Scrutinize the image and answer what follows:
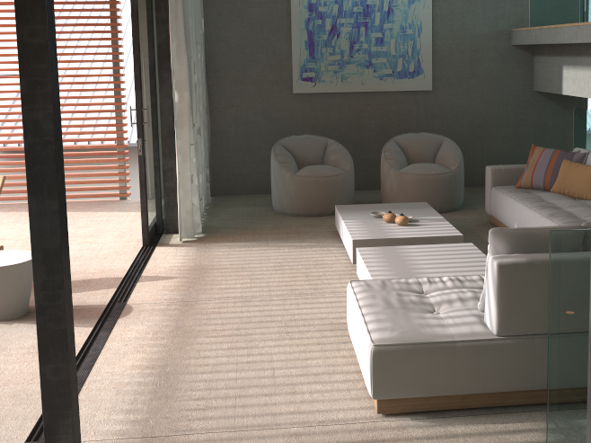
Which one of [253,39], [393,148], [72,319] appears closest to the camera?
[72,319]

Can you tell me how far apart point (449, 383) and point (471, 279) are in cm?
97

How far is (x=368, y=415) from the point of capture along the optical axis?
12.7 ft

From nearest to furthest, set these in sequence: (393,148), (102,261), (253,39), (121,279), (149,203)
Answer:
1. (121,279)
2. (102,261)
3. (149,203)
4. (393,148)
5. (253,39)

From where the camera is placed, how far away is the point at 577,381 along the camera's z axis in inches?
133

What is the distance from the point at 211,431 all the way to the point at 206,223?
15.1ft

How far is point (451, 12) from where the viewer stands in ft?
31.1

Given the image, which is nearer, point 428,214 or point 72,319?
point 72,319

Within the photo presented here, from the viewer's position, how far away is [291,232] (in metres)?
7.74

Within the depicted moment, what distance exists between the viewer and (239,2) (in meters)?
9.34

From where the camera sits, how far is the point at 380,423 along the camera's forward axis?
149 inches

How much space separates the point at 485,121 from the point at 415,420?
662cm

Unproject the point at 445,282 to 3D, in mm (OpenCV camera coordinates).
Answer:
(864, 350, 4558)

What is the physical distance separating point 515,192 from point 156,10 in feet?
12.3

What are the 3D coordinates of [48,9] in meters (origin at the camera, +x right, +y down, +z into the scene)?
(-0.98, -0.84, 3.17)

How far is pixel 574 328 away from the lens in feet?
10.9

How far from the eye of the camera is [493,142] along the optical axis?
9835mm

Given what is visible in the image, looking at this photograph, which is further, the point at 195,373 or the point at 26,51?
the point at 195,373

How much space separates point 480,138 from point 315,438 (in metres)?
6.84

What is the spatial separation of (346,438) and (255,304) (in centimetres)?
204

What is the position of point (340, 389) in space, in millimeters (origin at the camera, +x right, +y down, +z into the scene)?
(237, 862, 4178)

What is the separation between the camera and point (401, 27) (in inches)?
372
